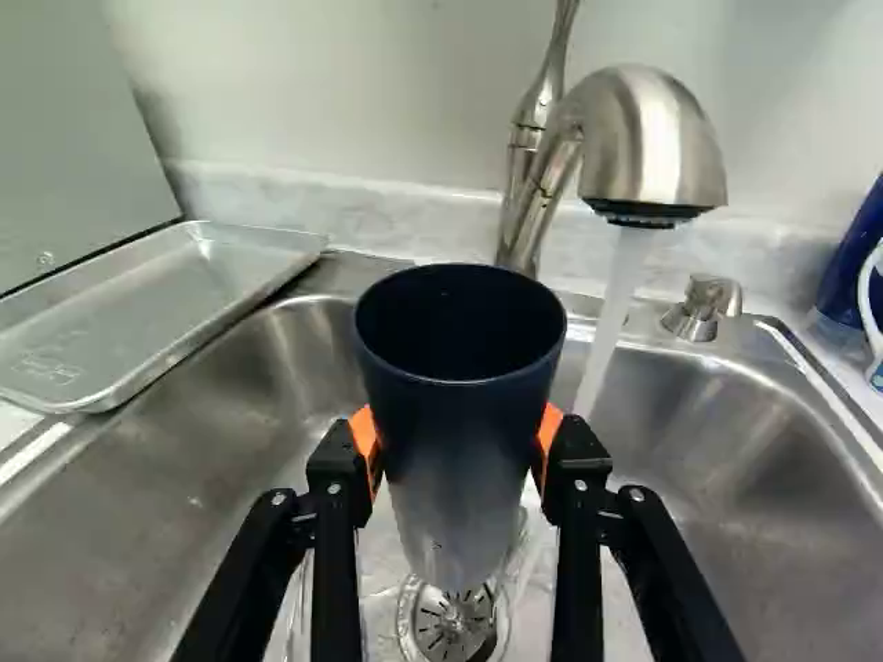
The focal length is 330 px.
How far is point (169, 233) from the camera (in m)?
0.447
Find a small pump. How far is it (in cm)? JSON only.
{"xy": [702, 308], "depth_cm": 33.2}
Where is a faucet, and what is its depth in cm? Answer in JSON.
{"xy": [649, 138], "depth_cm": 11.5}
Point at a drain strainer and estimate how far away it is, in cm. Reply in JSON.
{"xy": [454, 625], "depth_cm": 32.4}
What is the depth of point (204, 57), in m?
0.394
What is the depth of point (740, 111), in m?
0.323
